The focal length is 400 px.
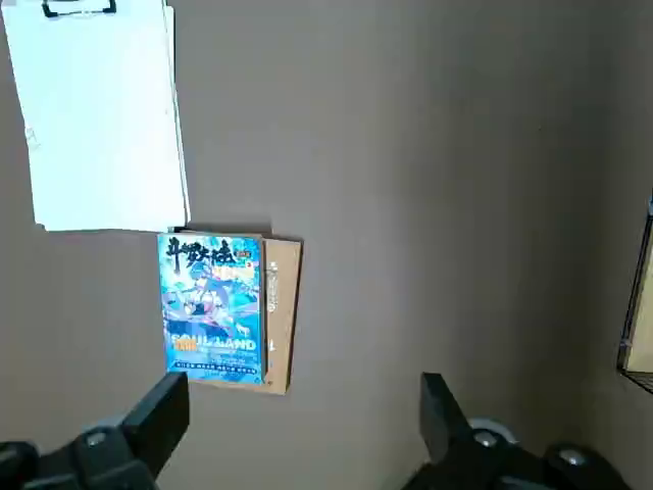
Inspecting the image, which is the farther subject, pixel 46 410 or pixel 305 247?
pixel 46 410

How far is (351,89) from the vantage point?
519mm

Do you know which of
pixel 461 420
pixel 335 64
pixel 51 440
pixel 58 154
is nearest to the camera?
pixel 461 420

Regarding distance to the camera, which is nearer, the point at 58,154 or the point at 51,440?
the point at 58,154

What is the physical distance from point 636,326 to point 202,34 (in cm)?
71.2

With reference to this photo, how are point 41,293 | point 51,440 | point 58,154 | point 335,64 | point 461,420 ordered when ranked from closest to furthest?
point 461,420 < point 335,64 < point 58,154 < point 41,293 < point 51,440

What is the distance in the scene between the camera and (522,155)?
1.715ft

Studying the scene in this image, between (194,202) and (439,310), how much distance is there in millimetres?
382

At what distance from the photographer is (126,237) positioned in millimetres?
575

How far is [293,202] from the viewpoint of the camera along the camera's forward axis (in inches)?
21.72

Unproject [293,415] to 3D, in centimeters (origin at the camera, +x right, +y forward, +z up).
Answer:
(-5.4, 61.4, -25.7)

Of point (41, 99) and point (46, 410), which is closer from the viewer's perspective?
point (41, 99)

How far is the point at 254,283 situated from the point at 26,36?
0.45 metres

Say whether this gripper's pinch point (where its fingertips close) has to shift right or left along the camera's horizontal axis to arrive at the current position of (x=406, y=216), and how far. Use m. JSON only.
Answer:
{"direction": "right", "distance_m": 0.116}

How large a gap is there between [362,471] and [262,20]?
673 millimetres

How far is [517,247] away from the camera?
0.55 meters

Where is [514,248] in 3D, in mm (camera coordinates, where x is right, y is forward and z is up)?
(259, 547, 3)

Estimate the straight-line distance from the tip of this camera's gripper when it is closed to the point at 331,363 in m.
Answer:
0.45

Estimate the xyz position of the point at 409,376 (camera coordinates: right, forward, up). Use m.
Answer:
(0.122, 0.591, -0.187)

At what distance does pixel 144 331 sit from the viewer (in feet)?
1.98

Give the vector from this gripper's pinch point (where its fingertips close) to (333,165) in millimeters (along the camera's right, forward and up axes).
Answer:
(15, 383, 166)

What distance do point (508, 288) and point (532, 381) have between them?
0.491ft

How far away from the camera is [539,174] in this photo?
526mm

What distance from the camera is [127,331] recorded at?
603 mm

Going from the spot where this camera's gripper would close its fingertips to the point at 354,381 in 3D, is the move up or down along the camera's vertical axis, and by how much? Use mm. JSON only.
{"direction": "down", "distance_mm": 146}

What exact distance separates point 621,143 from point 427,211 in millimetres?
265

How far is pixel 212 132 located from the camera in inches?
21.23
